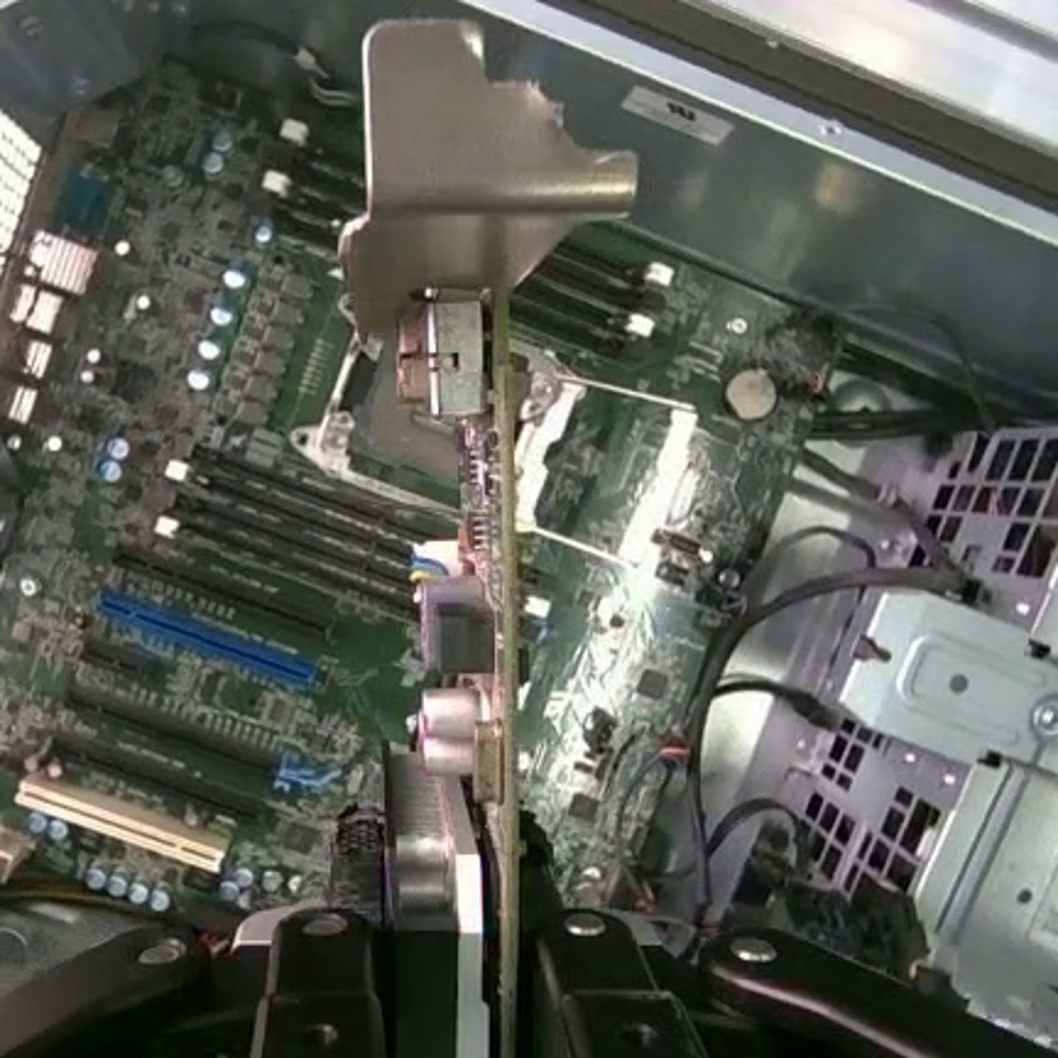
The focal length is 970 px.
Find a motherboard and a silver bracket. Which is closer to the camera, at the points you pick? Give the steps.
Motherboard: at (197, 677), depth ≈ 39.0 cm
Silver bracket: at (481, 182), depth ≈ 10.0 cm
Comparison: 10.0 < 39.0
Answer: silver bracket
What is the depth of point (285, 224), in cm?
37.1
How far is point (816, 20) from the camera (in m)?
0.39
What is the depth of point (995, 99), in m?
0.39
